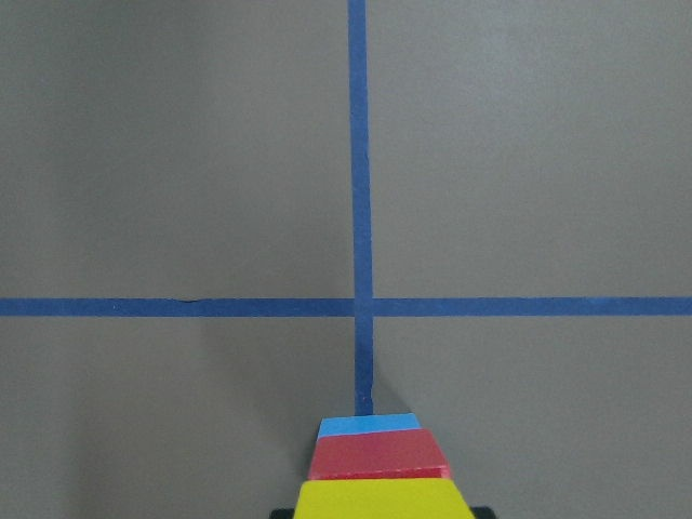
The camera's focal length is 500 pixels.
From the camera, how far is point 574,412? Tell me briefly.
268 millimeters, roughly.
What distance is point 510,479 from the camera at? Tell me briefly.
Approximately 268 millimeters.
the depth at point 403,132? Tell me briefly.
Roughly 276 millimeters from the viewpoint.
